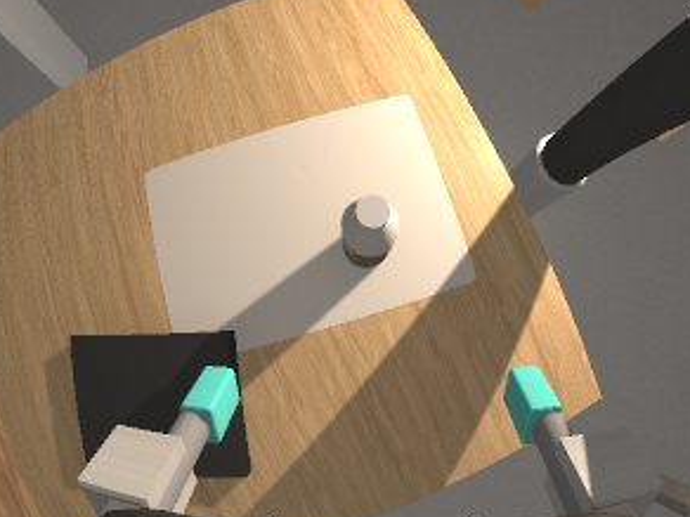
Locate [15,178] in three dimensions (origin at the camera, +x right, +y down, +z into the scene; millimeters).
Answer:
(-589, -134, 550)

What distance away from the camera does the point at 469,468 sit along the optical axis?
1.563ft

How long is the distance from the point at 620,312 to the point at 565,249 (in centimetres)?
33.7

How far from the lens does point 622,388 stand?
1.219m

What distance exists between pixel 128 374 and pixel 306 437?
9.64 inches

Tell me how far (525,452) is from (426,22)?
1.684 meters

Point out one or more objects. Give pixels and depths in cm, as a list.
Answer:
- box (154, 390): 46.5 cm
- bottle (369, 239): 38.0 cm

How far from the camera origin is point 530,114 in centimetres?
138.0

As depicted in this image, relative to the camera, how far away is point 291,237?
0.526 meters

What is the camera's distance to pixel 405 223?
52.6 cm

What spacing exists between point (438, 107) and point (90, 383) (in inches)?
24.71

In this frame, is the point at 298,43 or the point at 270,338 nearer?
the point at 270,338

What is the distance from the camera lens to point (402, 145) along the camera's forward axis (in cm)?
54.3

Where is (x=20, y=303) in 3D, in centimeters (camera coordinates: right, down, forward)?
(-53.2, 7.9, 51.7)

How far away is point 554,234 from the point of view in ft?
4.297

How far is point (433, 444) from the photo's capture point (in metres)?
0.483

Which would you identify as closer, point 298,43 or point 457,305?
point 457,305
